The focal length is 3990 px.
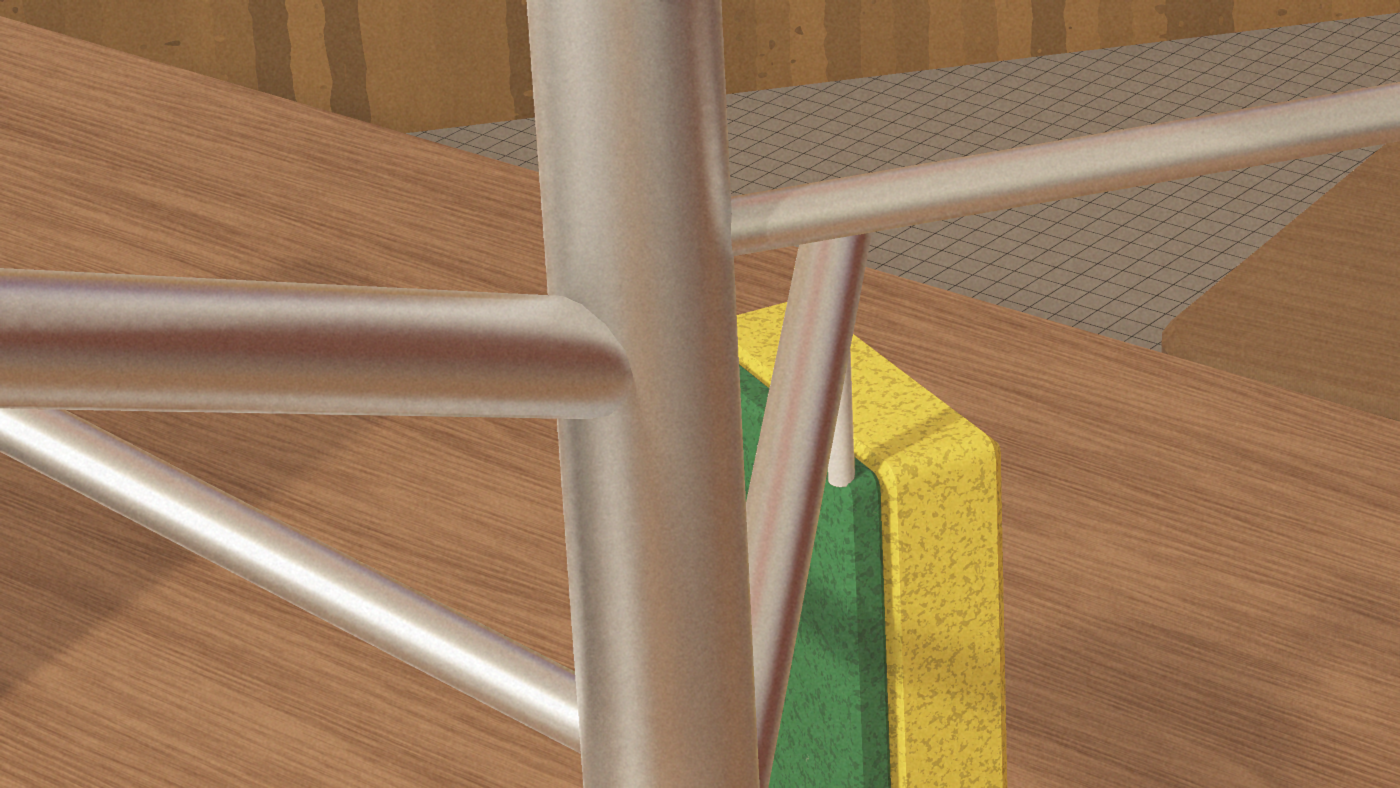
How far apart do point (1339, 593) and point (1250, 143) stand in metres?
0.51

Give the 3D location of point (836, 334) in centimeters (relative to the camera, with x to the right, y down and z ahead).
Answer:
(1.8, -0.8, 51.9)

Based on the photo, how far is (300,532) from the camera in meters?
0.45

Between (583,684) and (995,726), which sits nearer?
(583,684)

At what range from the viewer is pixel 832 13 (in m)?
3.29

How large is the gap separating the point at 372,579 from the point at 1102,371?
581 millimetres

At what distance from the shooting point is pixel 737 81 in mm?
3301

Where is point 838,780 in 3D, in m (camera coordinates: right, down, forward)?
(0.020, 0.056, 0.577)

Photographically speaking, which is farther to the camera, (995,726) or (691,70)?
(995,726)

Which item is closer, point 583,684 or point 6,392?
point 6,392

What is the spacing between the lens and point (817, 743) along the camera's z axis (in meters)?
0.58

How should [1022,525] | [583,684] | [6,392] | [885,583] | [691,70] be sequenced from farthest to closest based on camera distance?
[1022,525]
[885,583]
[583,684]
[691,70]
[6,392]

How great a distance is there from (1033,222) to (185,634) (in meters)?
2.18

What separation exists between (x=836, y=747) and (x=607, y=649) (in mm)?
162

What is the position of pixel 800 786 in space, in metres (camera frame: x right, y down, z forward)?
(0.015, 0.058, 0.590)

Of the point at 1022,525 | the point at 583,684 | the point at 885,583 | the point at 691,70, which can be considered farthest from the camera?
the point at 1022,525

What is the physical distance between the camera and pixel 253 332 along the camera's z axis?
36.4 centimetres

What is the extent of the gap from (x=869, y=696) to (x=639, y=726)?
15.0 centimetres

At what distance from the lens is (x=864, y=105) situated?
10.725ft

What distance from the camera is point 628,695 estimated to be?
1.371 feet

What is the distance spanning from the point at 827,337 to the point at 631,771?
109 mm

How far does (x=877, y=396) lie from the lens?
1.880 ft

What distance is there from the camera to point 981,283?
295.6cm
